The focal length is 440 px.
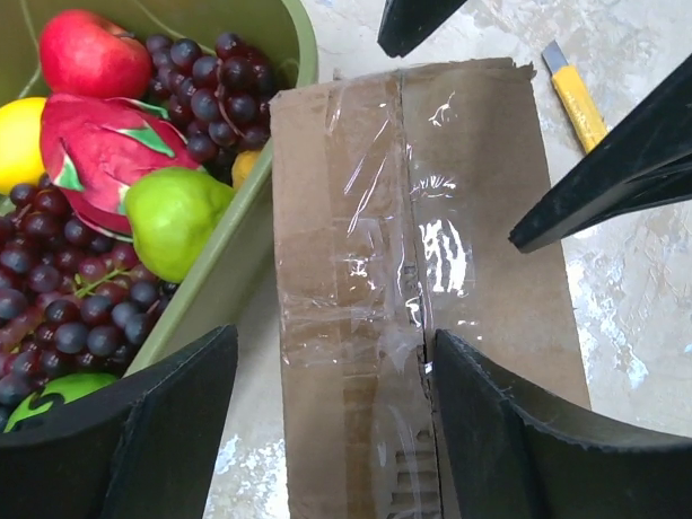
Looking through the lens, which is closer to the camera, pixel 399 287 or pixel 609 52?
pixel 399 287

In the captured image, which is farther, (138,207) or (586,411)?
(138,207)

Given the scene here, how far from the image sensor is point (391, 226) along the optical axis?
15.9cm

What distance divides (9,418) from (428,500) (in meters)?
0.30

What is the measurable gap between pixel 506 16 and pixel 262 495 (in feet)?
1.57

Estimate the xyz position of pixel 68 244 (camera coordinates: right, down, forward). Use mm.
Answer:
(-211, -11, 337)

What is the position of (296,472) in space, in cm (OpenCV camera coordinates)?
(-1.7, 7.2, 14.8)

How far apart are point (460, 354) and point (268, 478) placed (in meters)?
0.29

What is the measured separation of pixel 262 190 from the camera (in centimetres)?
22.8

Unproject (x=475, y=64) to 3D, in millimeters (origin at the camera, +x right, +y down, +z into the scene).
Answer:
(50, -75, 169)

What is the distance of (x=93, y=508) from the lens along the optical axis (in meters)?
0.07

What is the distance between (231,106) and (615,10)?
374 mm

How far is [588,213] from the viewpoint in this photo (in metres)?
0.11

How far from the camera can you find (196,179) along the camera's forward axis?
0.27m

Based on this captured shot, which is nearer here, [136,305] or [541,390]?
[541,390]

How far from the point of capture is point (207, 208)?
26.1 centimetres

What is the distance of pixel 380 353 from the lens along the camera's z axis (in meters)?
0.15

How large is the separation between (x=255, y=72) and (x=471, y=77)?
0.569 ft

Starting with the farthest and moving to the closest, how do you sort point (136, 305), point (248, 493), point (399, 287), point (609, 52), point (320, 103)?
point (609, 52) > point (248, 493) > point (136, 305) > point (320, 103) > point (399, 287)

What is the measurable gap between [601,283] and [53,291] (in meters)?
0.43

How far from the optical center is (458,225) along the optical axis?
0.516ft

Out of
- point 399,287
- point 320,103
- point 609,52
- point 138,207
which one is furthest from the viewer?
point 609,52

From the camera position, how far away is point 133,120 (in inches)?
12.05
